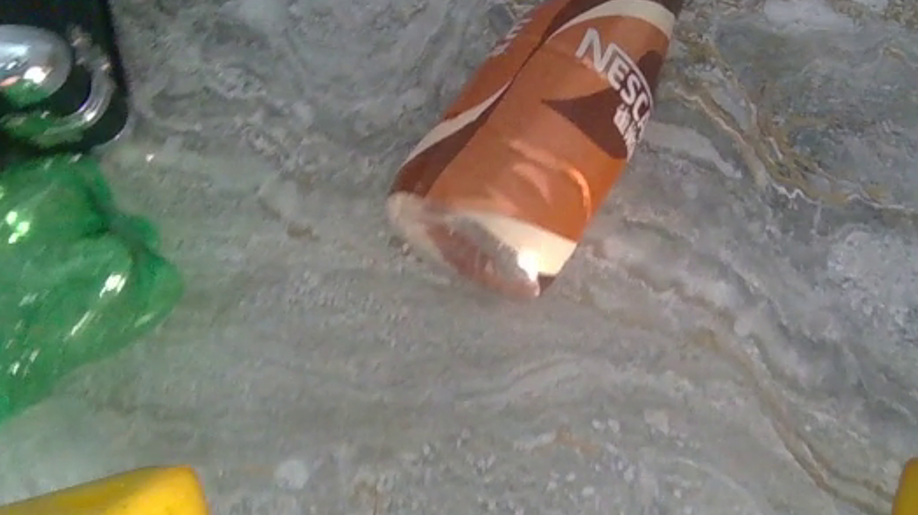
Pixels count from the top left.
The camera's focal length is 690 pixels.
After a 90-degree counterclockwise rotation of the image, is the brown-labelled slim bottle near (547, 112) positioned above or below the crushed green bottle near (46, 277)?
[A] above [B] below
A
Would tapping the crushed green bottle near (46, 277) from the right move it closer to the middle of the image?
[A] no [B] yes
A
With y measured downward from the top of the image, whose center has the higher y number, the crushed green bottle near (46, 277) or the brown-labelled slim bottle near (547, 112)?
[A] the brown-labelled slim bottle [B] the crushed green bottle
B
